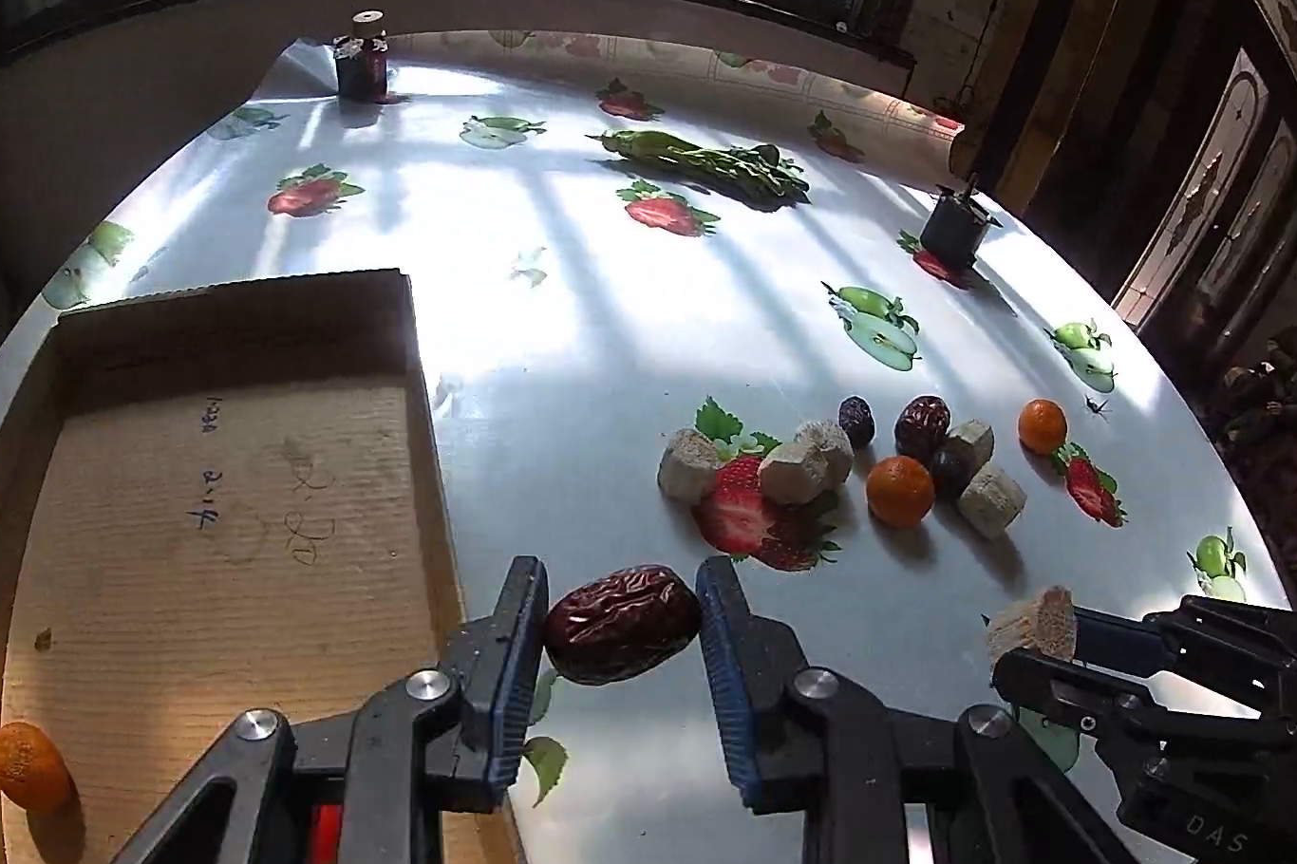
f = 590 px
the wrinkled red date located at <627, 621> overall length (centimetres) = 3.0
the wrinkled red date located at <627, 621> camera distance (centimetres) = 10.3
measured distance the small orange located at <901, 493> to the wrinkled red date located at <627, 621> (centimetres) = 18.2
viewer distance to the cardboard tray (centimetres) = 18.0
